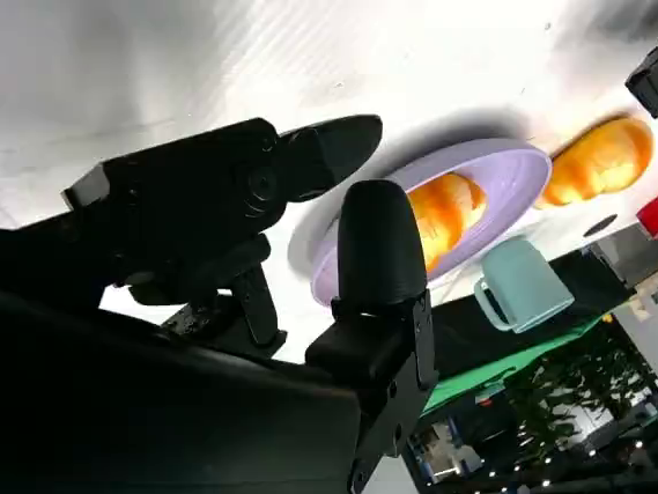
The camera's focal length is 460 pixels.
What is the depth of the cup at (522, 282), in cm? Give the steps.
True size ≈ 9.4 cm
Edge pixels: (484, 312), (548, 264)
Size in the image = √((548 − 484)² + (312 − 264)²) = 80 px
Distance from the camera = focal length × true size / size in the image = 460 × 9.4 / 80 = 54.0 cm
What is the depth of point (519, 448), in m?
3.873
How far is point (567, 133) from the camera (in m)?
0.350
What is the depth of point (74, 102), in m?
0.149
